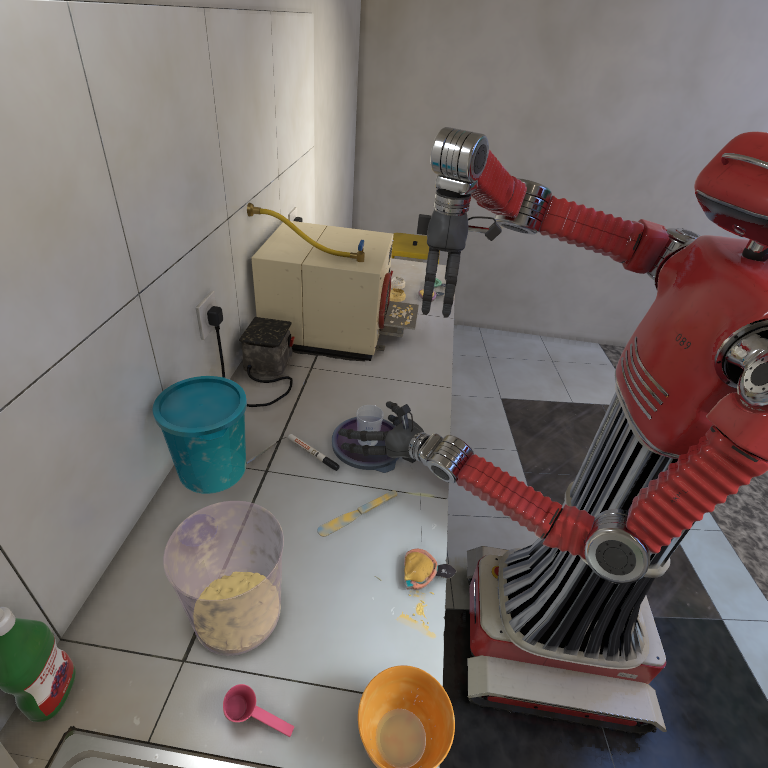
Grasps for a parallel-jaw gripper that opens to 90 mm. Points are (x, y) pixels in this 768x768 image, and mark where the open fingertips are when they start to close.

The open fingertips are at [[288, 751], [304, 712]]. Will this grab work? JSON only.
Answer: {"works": false, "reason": "slips"}

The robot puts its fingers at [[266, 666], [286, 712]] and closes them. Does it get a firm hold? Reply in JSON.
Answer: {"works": false, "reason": "misses"}

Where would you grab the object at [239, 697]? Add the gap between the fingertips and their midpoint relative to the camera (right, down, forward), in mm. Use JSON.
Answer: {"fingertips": [[244, 739], [267, 704]], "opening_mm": 50, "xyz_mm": [-181, 478, 693]}

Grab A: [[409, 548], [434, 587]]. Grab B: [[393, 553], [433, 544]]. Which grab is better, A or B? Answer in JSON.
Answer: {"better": "A", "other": "slips"}

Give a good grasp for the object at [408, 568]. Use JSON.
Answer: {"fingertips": [[400, 556], [433, 585]]}

